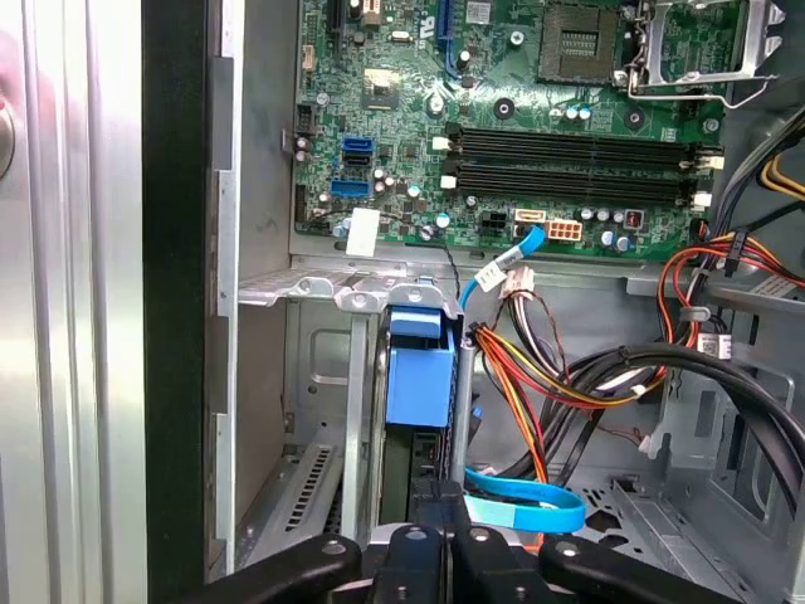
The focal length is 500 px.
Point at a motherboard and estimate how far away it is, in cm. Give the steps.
Position in the image: (476, 120)
Edge pixels: (296, 111), (718, 134)
Apparent size = √((718 − 296)² + (134 − 111)²) = 423 px
Physical size ≈ 24.7 cm
Distance from the camera = focal length × physical size / apparent size = 500 × 24.7 / 423 = 29.2 cm
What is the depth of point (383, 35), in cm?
28.7
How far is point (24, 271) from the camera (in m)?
0.330
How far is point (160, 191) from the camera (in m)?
0.146
